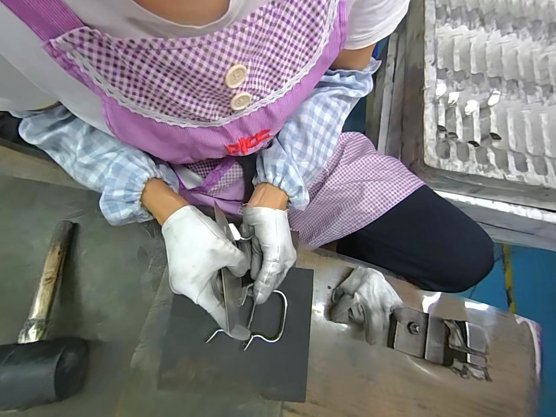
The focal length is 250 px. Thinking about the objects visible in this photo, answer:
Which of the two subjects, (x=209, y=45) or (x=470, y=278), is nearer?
(x=209, y=45)

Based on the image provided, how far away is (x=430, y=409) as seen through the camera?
1.186 feet

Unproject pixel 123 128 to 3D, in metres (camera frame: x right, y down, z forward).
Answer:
(-0.143, -0.073, 0.234)

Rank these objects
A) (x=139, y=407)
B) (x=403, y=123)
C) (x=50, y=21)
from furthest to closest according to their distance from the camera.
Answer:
(x=403, y=123)
(x=139, y=407)
(x=50, y=21)

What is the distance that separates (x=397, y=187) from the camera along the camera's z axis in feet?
1.28

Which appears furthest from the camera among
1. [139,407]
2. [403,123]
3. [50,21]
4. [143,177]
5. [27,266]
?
[403,123]

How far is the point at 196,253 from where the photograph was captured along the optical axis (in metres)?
0.25

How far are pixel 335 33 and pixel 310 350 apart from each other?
391 mm

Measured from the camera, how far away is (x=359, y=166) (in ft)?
1.38

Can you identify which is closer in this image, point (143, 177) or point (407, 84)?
point (143, 177)

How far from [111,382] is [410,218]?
0.51 meters

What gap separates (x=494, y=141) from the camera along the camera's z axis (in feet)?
1.58

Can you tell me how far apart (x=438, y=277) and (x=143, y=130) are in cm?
43.4

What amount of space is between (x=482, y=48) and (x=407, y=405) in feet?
2.31

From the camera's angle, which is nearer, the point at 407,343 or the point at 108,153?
the point at 108,153

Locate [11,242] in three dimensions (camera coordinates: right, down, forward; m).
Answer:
(-0.415, 0.054, 0.395)

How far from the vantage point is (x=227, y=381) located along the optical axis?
1.138 ft

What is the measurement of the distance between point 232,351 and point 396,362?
240mm

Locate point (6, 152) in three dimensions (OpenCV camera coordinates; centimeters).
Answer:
(-47.7, -9.9, 44.6)

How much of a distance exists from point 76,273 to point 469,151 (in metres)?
0.68

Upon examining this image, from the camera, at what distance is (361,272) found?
1.221ft

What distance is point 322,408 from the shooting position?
35.4cm

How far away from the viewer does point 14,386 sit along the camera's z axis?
286 mm
